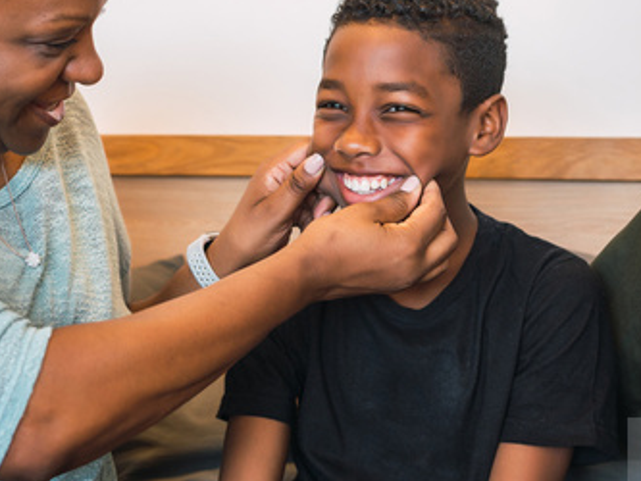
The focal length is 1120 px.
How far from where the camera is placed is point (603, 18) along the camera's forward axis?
2.01 meters

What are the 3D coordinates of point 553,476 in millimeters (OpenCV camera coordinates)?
(285, 288, 1384)

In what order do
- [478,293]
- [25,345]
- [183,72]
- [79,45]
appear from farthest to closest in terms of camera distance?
[183,72]
[478,293]
[79,45]
[25,345]

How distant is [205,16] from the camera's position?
7.08 feet

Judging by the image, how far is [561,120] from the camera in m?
2.04

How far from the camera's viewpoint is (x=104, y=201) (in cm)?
153

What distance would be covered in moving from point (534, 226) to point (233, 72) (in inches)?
25.3

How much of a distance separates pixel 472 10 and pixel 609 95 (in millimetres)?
602

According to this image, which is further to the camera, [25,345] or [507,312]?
[507,312]

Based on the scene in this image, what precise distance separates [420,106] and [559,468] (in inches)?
19.1

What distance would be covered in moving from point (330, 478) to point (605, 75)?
97 cm

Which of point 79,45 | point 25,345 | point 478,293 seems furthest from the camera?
point 478,293

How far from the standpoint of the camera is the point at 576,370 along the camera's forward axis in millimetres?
1416

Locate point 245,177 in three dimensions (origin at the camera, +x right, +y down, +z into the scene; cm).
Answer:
(-14, -12, 215)

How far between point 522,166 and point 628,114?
21cm

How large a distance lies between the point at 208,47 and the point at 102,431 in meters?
1.24

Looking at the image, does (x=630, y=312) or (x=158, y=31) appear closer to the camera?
(x=630, y=312)

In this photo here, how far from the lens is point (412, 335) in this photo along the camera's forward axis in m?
1.47

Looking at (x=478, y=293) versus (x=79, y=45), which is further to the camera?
(x=478, y=293)

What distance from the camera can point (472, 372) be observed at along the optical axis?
4.72 ft

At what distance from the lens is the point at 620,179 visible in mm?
1992

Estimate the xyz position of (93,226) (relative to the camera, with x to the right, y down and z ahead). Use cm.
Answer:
(-29, -2, 144)

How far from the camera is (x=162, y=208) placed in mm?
2192
